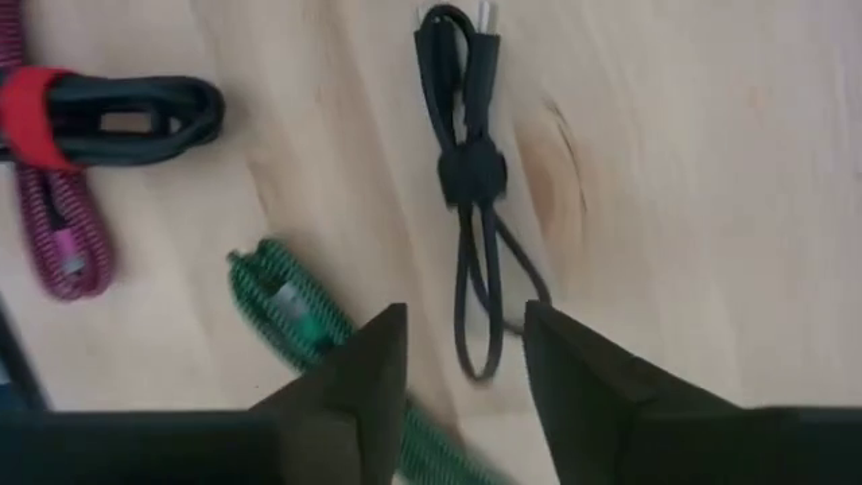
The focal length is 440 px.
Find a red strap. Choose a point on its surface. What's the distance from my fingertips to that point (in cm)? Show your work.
Where the fingertips would meet: pixel (470, 319), depth ~ 10.9 cm
Red strap: pixel (24, 121), depth ~ 13.4 cm
Forward = object depth - fingertip depth = 13.4 - 10.9 = 2.5 cm
Right of the fingertips ~ -13.5 cm
Down from the fingertips ~ -5.6 cm
Total distance = sqrt(forward**2 + right**2 + down**2) = sqrt(2.5**2 + (-13.5)**2 + (-5.6)**2) = 14.8 cm
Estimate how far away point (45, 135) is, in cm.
13.6
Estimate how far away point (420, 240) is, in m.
0.145
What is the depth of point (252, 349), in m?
0.171
